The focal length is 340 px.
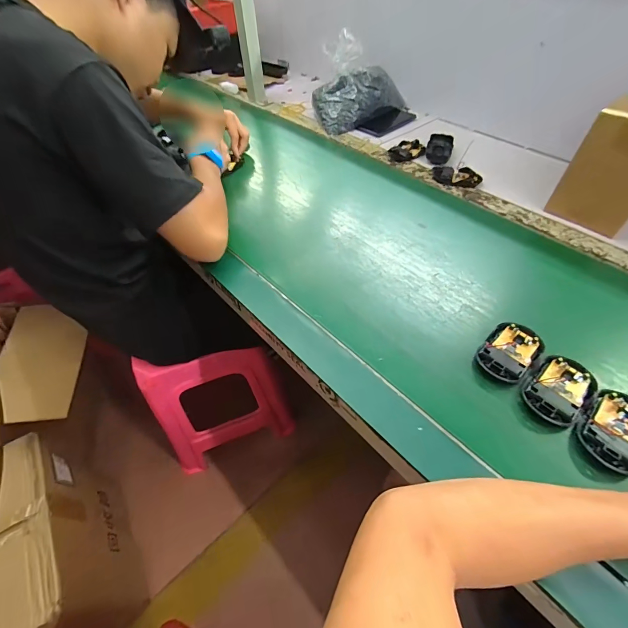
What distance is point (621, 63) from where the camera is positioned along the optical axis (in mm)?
623

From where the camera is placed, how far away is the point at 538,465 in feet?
1.165

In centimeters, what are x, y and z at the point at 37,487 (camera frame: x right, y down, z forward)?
(-56.4, 35.3, 69.7)

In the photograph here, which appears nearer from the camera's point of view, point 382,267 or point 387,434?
point 387,434

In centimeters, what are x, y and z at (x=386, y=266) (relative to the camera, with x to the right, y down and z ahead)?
(11.6, -7.6, 54.6)

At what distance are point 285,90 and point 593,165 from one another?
35.47 inches

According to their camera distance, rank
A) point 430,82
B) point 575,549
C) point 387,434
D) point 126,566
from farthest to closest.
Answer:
point 430,82, point 126,566, point 387,434, point 575,549

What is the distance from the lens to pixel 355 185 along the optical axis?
2.284 ft

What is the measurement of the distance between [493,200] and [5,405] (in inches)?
42.69

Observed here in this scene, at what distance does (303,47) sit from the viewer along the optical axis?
1.181 meters

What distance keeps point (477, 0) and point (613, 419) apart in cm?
101.9

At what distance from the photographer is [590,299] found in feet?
1.617

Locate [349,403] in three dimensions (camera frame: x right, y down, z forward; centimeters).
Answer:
(4.0, 10.2, 39.1)

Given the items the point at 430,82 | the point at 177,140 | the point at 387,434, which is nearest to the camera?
the point at 387,434

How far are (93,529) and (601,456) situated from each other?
105.9 cm

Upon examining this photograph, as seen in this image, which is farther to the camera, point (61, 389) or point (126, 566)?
point (126, 566)

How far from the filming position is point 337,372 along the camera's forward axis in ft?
1.340

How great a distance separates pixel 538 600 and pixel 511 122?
3.310 ft

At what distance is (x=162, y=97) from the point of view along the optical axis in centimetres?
64.5

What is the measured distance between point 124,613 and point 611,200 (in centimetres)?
136.0

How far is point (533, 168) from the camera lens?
2.421 feet

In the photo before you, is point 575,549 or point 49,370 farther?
point 49,370

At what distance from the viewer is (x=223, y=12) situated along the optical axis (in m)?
1.169
